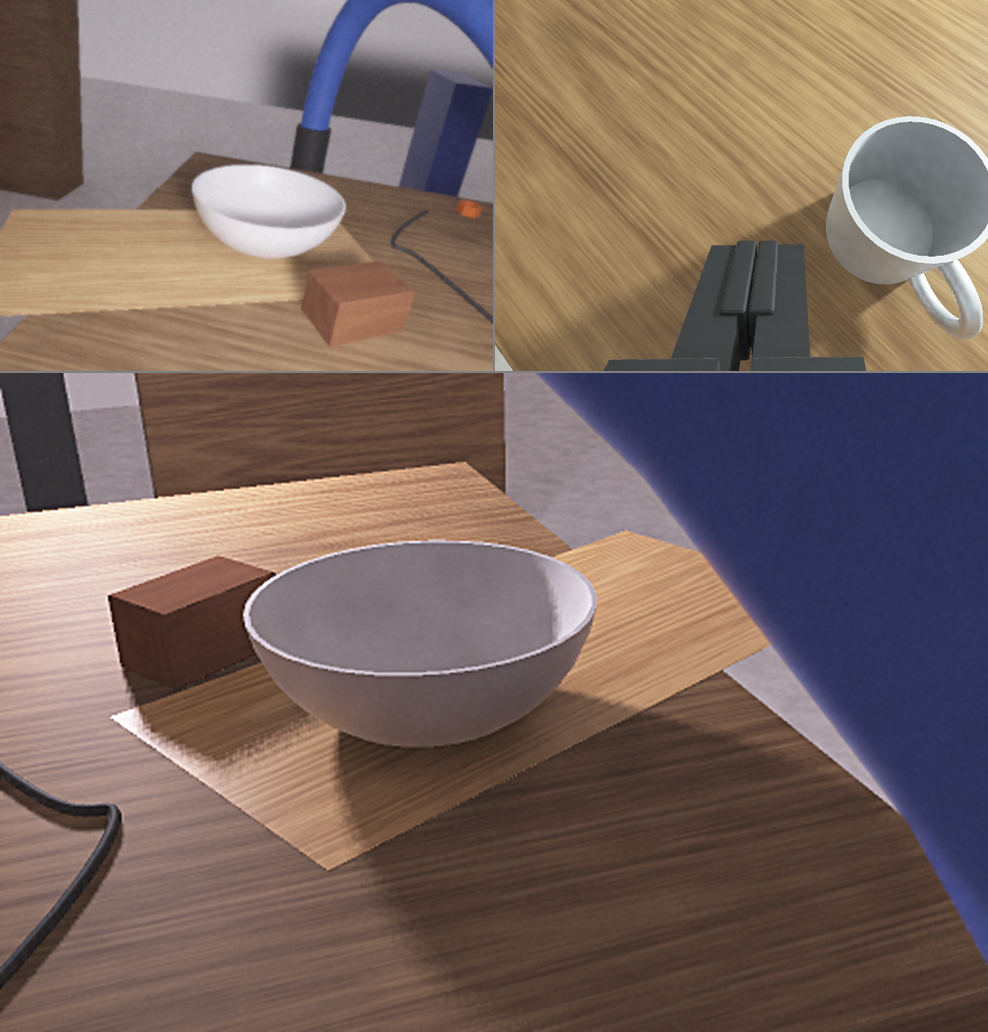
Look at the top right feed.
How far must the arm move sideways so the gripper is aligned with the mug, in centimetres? right 9.8 cm
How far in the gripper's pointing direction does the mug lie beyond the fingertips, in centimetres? around 11.3 cm
